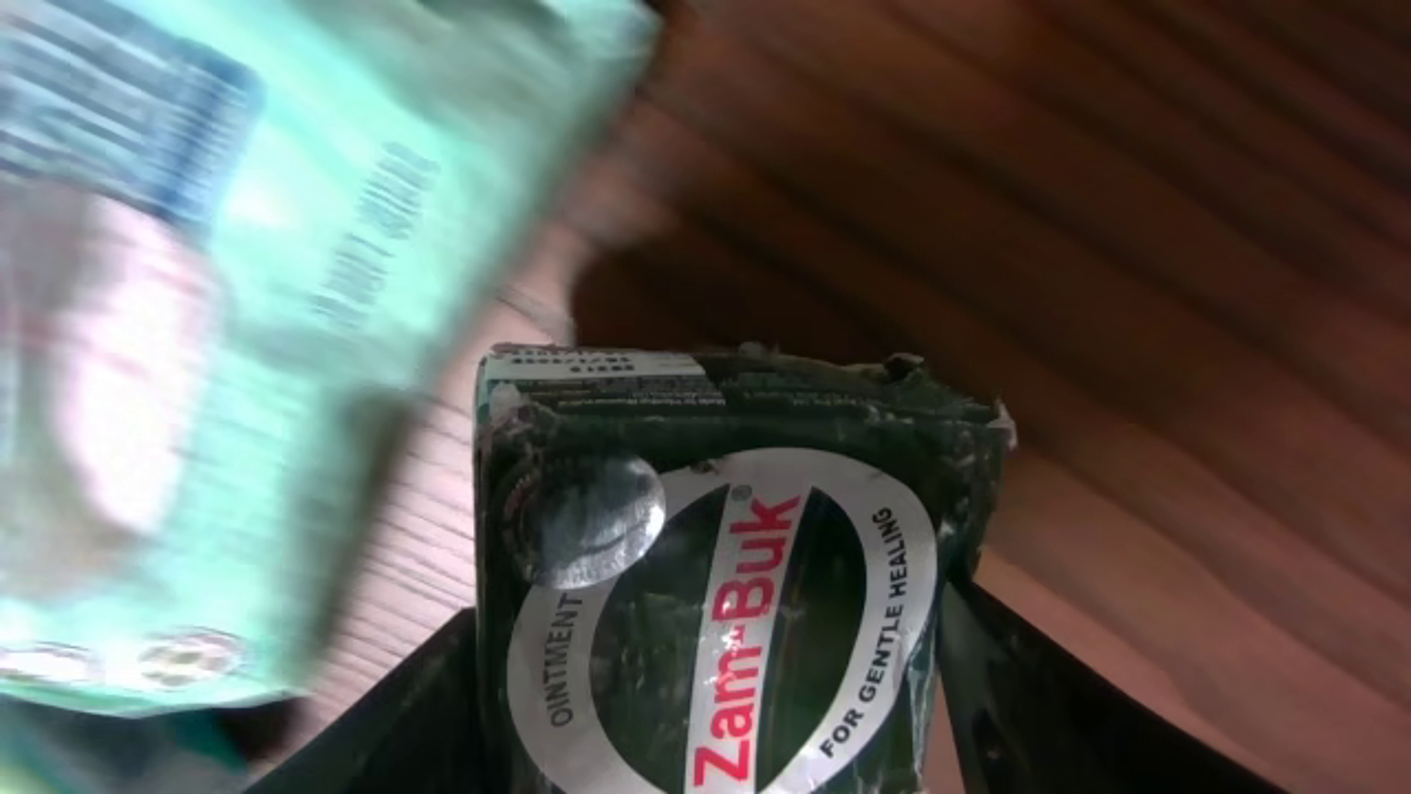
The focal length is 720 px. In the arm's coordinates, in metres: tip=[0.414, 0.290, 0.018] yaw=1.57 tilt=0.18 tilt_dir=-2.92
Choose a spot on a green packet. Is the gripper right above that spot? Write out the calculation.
Green packet: at (737, 503)
Where the gripper would land: (697, 656)
Offset right in the image ≈ 0.005 m
Offset up in the image ≈ 0.027 m
Image right, in the arm's axes = (cos(yaw), sin(yaw)) = (cos(1.57), sin(1.57)) = (0.001, 1.000)
Image up, in the arm's axes = (-sin(yaw), cos(yaw)) = (-1.000, 0.001)
Move = offset right × image right + offset up × image up = 0.005 × (0.001, 1.000) + 0.027 × (-1.000, 0.001) = (-0.027, 0.005) m
Target = tip + move = (0.414, 0.290) + (-0.027, 0.005) = (0.387, 0.295) m
Length of the move = √((-0.027)² + 0.005²) = 0.027 m
Lined up (within 0.02 m)? 0.027 ≥ 0.02, so no
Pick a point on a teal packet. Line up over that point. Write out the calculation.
Teal packet: at (287, 157)
Where the gripper would land: (697, 656)
Offset right in the image ≈ -0.040 m
Offset up in the image ≈ 0.062 m
Image right, in the arm's axes = (cos(yaw), sin(yaw)) = (cos(1.57), sin(1.57)) = (0.001, 1.000)
Image up, in the arm's axes = (-sin(yaw), cos(yaw)) = (-1.000, 0.001)
Move = offset right × image right + offset up × image up = -0.040 × (0.001, 1.000) + 0.062 × (-1.000, 0.001) = (-0.062, -0.040) m
Target = tip + move = (0.414, 0.290) + (-0.062, -0.040) = (0.352, 0.250) m
Length of the move = √((-0.062)² + (-0.040)²) = 0.074 m
Lined up before moving (within 0.02 m)? 0.074 ≥ 0.02, so no
